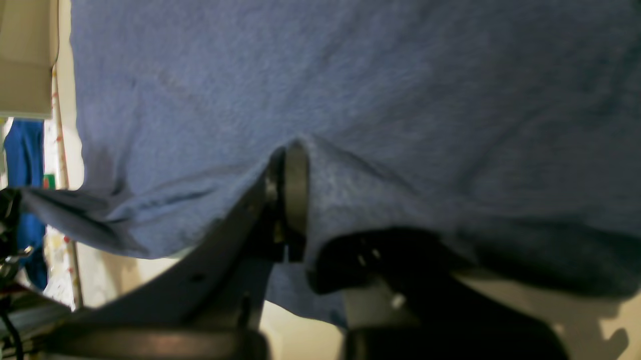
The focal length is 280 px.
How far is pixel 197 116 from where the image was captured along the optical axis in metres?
0.245

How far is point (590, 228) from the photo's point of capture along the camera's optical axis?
10.0cm

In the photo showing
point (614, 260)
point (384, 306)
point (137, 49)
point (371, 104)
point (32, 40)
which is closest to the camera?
point (384, 306)

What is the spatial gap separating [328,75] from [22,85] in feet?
2.044

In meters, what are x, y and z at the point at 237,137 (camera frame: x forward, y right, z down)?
(0.209, -0.063, -0.033)

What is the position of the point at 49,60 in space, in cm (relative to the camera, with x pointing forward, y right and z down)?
(49.7, -49.9, -22.2)

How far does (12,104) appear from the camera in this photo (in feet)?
1.529

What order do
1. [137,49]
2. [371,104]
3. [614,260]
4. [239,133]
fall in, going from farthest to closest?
[137,49] > [239,133] > [371,104] > [614,260]

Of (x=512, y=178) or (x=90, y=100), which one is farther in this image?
(x=90, y=100)

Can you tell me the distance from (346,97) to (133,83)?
0.954 feet

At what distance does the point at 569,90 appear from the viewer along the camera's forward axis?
4.12 inches

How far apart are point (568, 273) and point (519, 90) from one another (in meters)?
0.076

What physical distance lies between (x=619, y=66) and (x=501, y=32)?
43 mm

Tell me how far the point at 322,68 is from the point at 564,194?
0.133 metres

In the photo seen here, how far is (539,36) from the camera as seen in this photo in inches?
4.36

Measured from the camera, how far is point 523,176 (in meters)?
0.112

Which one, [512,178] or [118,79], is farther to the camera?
[118,79]

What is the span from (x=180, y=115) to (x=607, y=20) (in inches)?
11.56

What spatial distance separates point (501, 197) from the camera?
11.6 centimetres

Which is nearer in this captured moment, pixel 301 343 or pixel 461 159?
pixel 461 159

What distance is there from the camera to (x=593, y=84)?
0.101 m

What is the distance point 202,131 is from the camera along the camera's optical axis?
0.233 m

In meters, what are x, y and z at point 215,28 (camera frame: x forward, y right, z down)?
(0.235, -0.090, -0.131)
